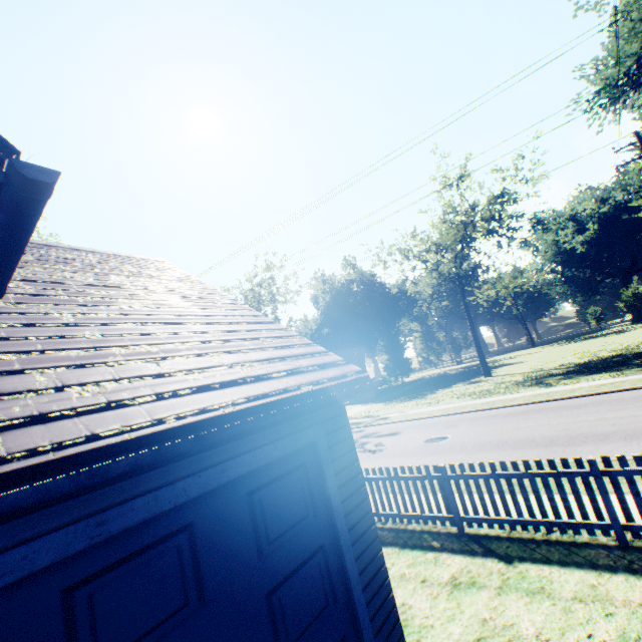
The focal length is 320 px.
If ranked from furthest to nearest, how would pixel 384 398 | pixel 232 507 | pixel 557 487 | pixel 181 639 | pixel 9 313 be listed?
pixel 384 398 → pixel 557 487 → pixel 9 313 → pixel 232 507 → pixel 181 639

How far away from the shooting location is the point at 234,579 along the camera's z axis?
2.84 metres

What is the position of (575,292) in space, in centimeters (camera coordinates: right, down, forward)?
(5540, -623, 6994)

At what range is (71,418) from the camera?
2320mm

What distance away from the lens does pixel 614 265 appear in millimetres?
61469

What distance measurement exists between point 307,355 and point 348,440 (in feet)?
4.53

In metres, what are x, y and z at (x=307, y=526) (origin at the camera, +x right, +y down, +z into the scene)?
(-0.15, 2.31, 3.61)

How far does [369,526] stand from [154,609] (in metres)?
2.79

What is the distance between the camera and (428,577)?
536 centimetres

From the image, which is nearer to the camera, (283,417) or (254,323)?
(283,417)

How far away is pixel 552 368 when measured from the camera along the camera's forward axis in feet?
89.5

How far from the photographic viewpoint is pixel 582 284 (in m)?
65.6

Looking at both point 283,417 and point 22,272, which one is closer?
point 283,417

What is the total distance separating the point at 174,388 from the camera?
10.1 ft

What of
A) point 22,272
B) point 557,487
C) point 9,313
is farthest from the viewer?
point 557,487

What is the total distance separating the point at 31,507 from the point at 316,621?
3034 mm

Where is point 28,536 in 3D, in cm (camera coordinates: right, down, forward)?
(-179, 132, 197)

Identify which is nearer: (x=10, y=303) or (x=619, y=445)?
(x=10, y=303)

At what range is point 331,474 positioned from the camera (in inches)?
160

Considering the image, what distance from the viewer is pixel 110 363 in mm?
3164

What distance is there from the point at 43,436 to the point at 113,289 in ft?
12.6

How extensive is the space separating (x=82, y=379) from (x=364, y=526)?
3.74 meters

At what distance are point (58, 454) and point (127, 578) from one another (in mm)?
1080
